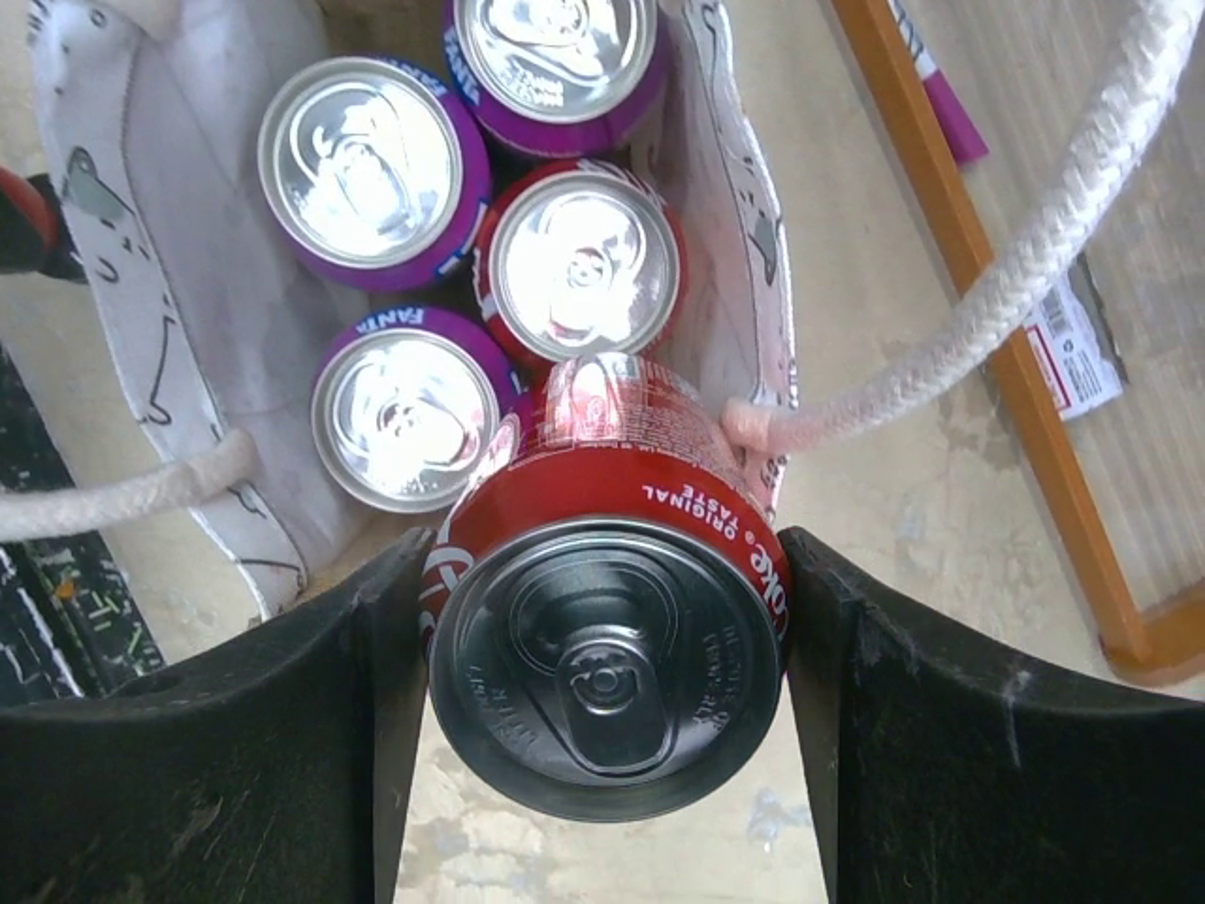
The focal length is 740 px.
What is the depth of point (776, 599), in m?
0.118
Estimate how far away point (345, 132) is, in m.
0.196
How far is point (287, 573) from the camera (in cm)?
19.3
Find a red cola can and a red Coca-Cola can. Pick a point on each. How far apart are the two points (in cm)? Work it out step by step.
Red cola can: pixel (605, 575), depth ≈ 10.9 cm
Red Coca-Cola can: pixel (578, 255), depth ≈ 20.8 cm
Offset in the image plane ≈ 7.5 cm
Depth offset = 20.8 - 10.9 = 9.9 cm
Straight-line distance = √(offset in the image plane² + depth offset²) = √(7.5² + 9.9²) = 12.4 cm
